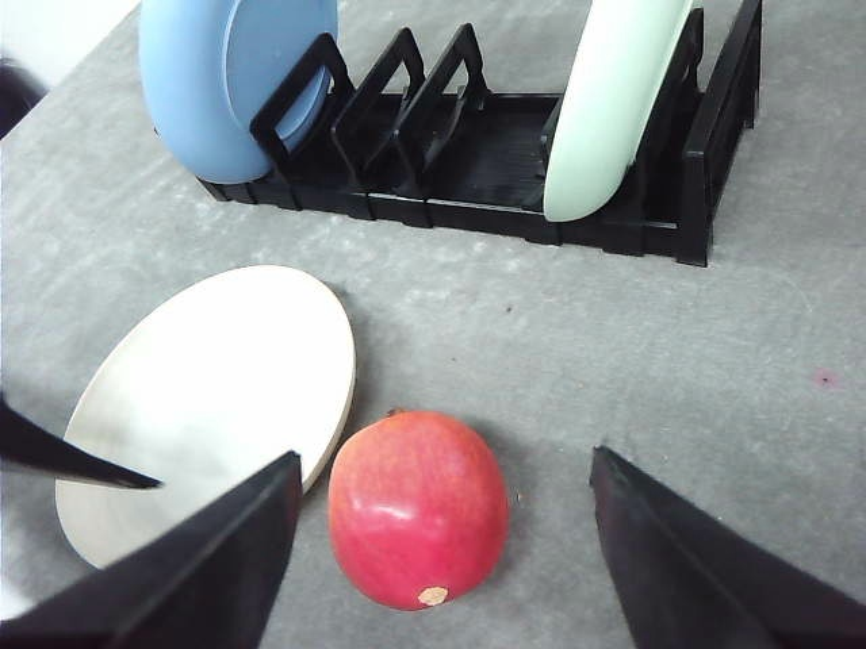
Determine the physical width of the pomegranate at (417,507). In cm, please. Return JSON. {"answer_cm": 7.4}
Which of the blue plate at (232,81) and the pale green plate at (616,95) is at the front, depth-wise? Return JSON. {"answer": "pale green plate"}
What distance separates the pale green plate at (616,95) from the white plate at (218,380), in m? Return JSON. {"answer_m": 0.301}
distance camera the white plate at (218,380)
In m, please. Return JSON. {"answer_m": 0.403}
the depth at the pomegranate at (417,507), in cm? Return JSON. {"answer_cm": 22.9}
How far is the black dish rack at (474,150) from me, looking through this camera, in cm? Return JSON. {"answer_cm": 42.8}
